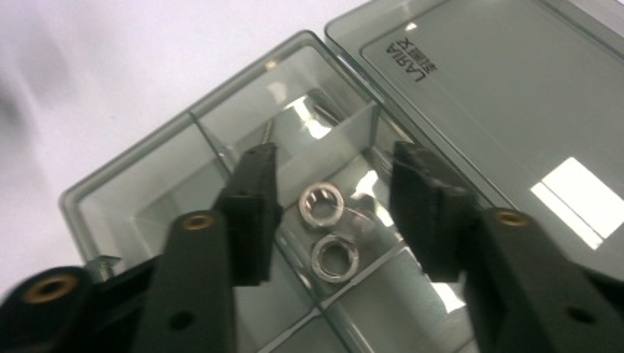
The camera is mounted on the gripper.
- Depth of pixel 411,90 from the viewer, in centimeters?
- Approximately 15.8 cm
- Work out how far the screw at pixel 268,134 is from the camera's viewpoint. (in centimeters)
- Approximately 17.4 cm
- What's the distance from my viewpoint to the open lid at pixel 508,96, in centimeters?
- Approximately 16.5 cm
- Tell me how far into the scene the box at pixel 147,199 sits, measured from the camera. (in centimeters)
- Approximately 16.5 cm
